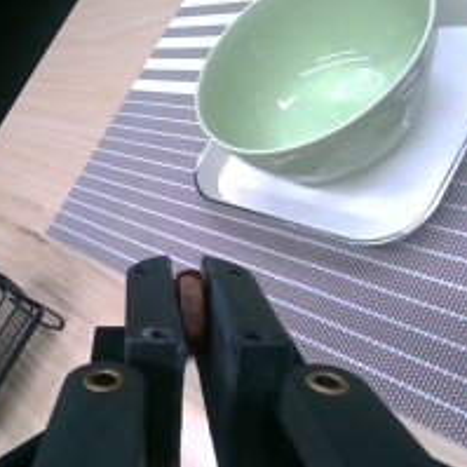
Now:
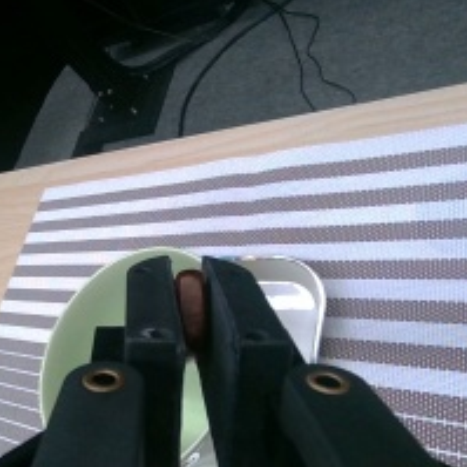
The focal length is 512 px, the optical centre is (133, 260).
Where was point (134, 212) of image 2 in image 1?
out of view
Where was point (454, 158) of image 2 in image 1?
out of view
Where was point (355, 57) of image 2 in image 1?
out of view
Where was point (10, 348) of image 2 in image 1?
[151, 99]
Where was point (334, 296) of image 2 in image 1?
out of view
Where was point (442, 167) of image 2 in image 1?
out of view
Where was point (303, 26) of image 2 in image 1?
out of view
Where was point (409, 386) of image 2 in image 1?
out of view
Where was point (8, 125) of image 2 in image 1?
out of view
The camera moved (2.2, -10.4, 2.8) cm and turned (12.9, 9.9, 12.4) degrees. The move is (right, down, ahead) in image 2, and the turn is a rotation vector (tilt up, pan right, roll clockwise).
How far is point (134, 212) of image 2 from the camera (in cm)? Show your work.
In image 1: out of view, so can't triangulate
Estimated depth: about 40.7 cm
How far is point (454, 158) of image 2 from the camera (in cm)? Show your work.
In image 1: out of view, so can't triangulate
Estimated depth: about 27.3 cm
